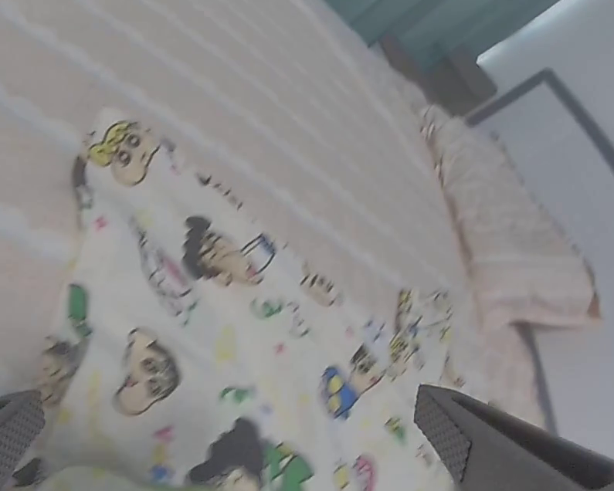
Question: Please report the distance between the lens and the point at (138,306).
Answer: It's about 0.199 meters away.

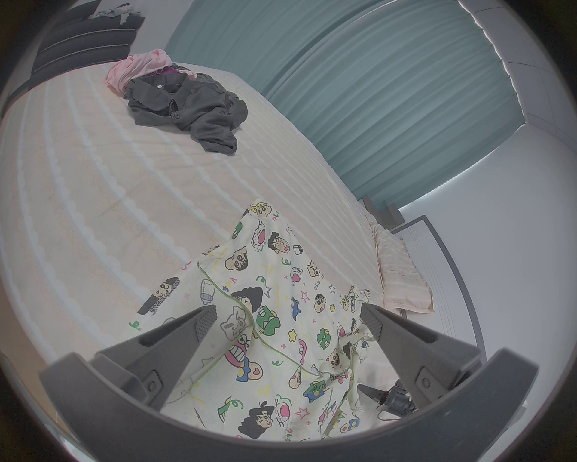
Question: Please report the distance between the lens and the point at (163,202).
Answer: It's about 0.206 meters away.

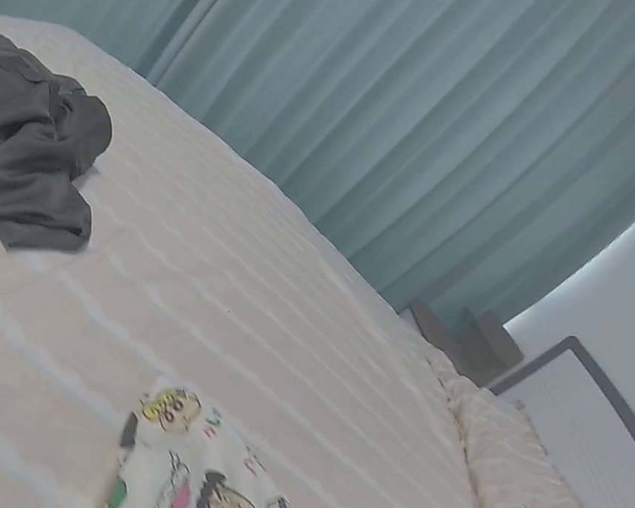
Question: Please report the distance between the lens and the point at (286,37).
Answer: It's about 1.307 meters away.

